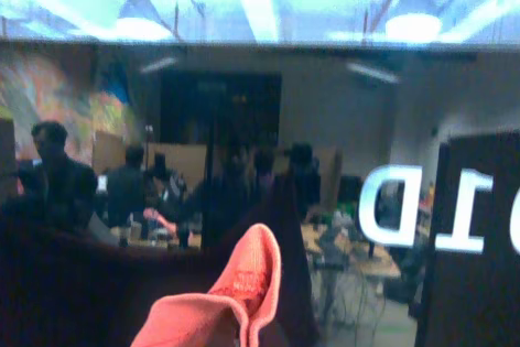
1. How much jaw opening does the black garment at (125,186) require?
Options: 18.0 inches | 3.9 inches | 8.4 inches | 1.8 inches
1.8 inches
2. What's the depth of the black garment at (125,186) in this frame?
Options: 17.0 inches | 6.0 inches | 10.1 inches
17.0 inches
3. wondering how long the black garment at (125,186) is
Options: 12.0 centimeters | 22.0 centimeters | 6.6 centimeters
6.6 centimeters
